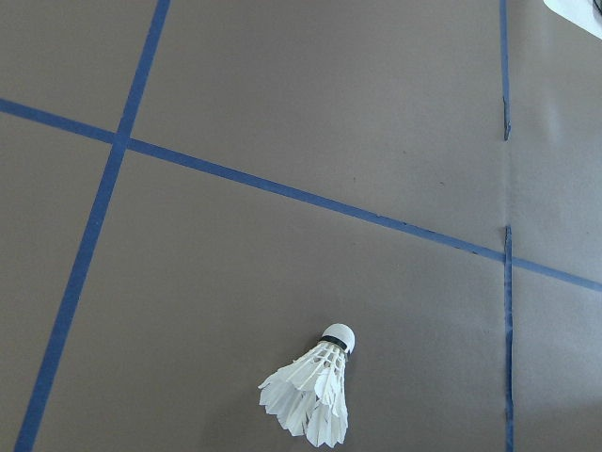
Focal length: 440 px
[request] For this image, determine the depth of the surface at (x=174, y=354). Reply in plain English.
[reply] The surface at (x=174, y=354) is at a depth of 32.5cm.
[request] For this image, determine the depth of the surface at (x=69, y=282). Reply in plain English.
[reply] The surface at (x=69, y=282) is at a depth of 31.2cm.
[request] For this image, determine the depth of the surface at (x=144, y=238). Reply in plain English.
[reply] The surface at (x=144, y=238) is at a depth of 33.9cm.
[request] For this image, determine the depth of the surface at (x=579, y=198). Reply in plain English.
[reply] The surface at (x=579, y=198) is at a depth of 54.9cm.
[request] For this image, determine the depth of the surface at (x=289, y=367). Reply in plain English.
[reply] The surface at (x=289, y=367) is at a depth of 33.7cm.
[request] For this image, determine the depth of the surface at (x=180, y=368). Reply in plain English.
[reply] The surface at (x=180, y=368) is at a depth of 32.4cm.
